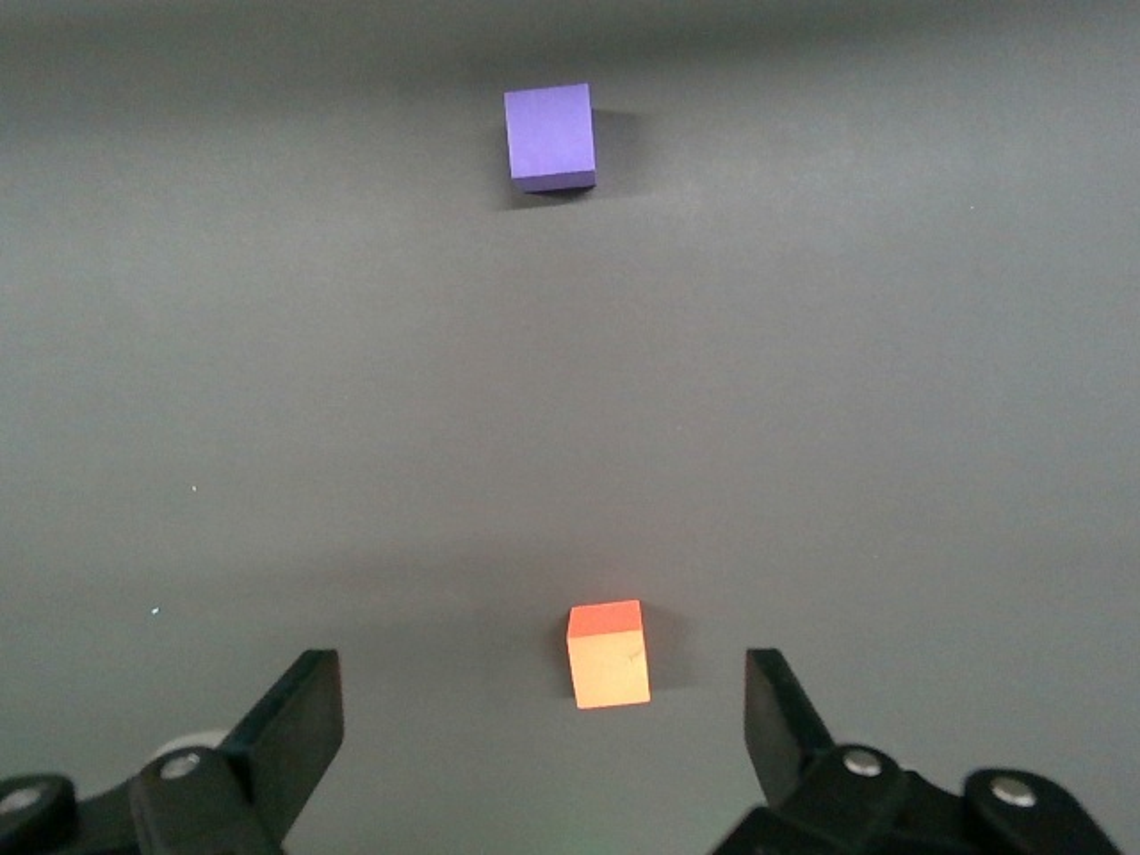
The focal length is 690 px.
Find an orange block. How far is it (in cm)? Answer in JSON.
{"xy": [602, 636], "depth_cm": 55.4}
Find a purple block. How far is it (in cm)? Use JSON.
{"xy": [547, 120], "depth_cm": 49.3}
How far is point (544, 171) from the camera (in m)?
0.50
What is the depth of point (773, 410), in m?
0.57
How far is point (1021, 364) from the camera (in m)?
0.56
